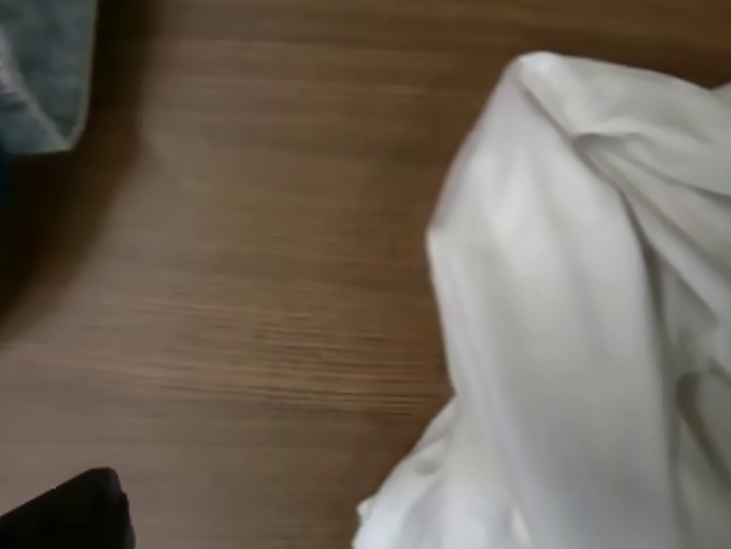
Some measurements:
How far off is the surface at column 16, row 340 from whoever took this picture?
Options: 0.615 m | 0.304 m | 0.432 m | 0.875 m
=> 0.304 m
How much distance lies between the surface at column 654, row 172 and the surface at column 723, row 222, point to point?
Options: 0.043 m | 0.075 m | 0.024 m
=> 0.043 m
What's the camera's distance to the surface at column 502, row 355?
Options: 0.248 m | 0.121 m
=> 0.248 m
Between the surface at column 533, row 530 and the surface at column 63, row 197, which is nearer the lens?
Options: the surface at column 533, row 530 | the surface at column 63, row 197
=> the surface at column 533, row 530
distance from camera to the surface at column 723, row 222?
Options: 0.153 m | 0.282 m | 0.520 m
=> 0.282 m
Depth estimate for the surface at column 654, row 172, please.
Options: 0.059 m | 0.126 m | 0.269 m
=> 0.269 m
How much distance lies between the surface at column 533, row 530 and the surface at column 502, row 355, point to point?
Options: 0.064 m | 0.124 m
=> 0.064 m
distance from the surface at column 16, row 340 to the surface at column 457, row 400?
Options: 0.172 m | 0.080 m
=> 0.172 m
